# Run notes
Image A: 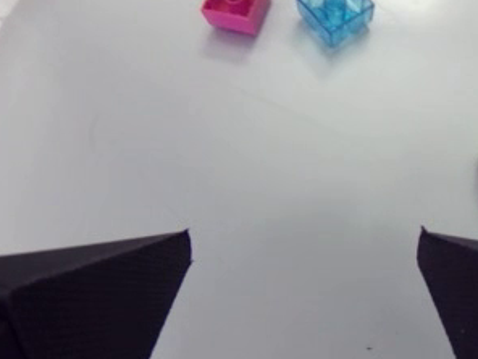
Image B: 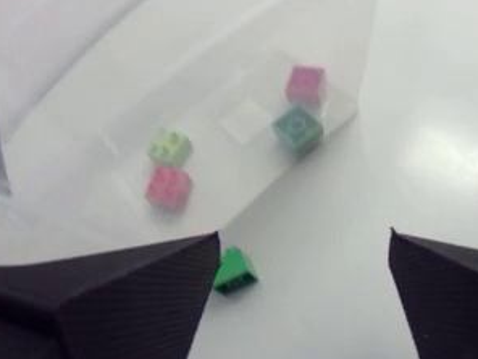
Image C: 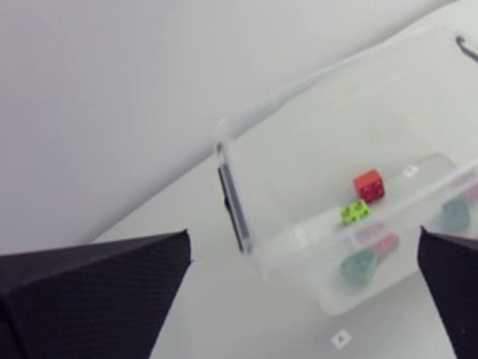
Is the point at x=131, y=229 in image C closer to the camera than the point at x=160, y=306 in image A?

No.

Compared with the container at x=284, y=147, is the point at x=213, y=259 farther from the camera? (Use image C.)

Yes.

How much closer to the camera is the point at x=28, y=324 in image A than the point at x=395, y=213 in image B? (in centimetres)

22.0

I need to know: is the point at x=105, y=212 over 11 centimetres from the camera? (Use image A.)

Yes.

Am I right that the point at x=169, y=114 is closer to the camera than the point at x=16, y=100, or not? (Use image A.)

Yes.

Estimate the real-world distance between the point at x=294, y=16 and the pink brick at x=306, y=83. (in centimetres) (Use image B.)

7.6

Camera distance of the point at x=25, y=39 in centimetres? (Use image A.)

26.5

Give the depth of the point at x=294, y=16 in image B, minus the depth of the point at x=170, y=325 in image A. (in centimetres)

-4.8

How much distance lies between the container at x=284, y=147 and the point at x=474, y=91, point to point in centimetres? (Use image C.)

21.6

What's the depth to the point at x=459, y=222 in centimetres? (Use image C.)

29.9

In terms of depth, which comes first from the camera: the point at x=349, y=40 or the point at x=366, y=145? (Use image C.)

point at x=366, y=145

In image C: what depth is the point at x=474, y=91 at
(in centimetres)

32.3

